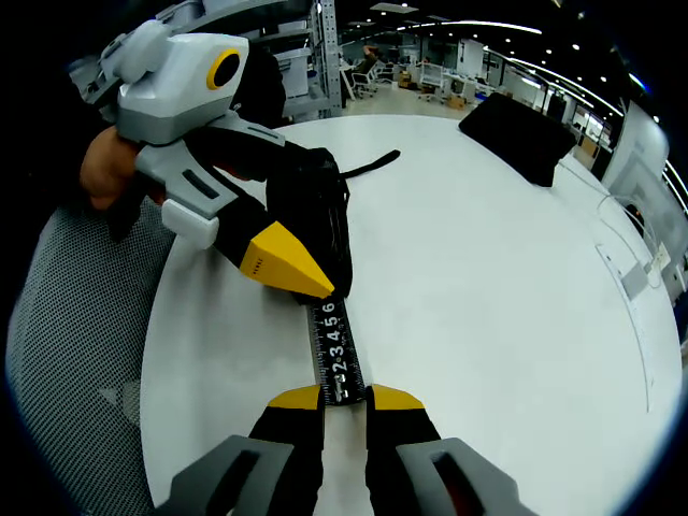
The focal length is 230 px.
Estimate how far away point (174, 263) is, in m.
0.194
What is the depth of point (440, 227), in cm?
19.0
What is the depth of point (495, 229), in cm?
18.7
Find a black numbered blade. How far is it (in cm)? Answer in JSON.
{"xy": [342, 384], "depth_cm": 10.6}
